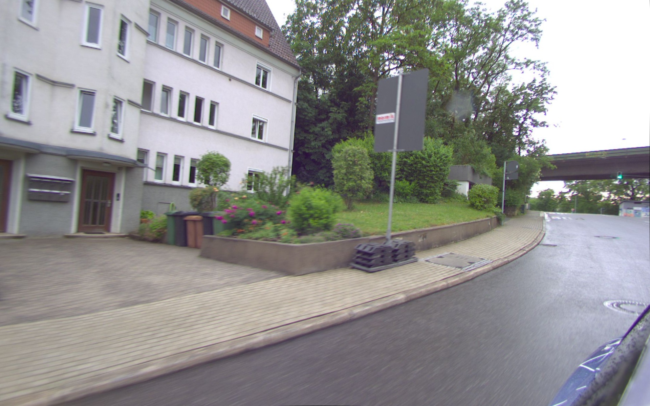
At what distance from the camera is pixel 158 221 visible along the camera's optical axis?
11035mm

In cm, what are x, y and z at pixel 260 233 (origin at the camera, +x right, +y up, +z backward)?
(-131, -72, -731)

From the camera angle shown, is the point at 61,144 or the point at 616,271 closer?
the point at 616,271

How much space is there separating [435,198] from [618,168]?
4910 centimetres

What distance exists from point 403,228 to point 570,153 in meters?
57.5

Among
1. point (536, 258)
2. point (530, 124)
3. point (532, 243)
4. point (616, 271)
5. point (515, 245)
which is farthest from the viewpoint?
point (530, 124)

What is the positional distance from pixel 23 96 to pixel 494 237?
1635 centimetres

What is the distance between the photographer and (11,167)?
1043 cm

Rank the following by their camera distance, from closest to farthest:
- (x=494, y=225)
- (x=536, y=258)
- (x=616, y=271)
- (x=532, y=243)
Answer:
(x=616, y=271) < (x=536, y=258) < (x=532, y=243) < (x=494, y=225)

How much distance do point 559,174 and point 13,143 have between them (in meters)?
72.5

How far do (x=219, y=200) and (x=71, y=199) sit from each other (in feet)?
16.8

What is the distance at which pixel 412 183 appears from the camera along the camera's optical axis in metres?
17.0

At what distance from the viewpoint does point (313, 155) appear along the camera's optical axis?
74.1 ft

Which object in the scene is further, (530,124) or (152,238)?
(530,124)

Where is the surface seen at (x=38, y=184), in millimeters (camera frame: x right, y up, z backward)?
(-8870, 437, -10579)

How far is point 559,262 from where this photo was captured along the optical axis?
847 centimetres

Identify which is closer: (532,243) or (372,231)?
(372,231)

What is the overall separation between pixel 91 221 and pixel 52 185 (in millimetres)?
1789

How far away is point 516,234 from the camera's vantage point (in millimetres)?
13061

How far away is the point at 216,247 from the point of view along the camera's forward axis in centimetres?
770

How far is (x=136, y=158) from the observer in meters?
14.5

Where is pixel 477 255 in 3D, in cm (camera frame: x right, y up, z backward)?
(400, -138, -859)

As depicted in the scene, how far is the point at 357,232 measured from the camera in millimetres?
7356
